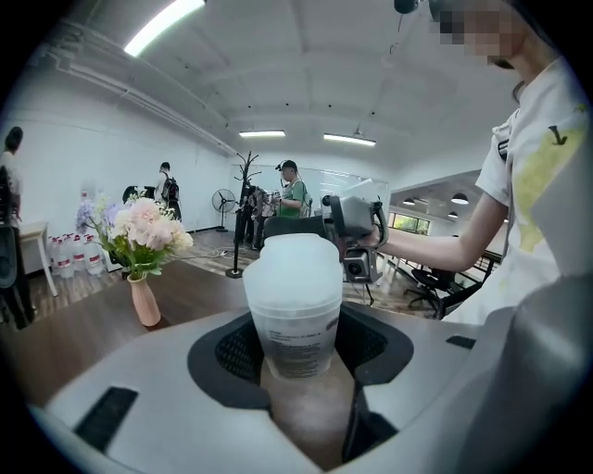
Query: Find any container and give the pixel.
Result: (295, 301)
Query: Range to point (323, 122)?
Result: About 317 cm.
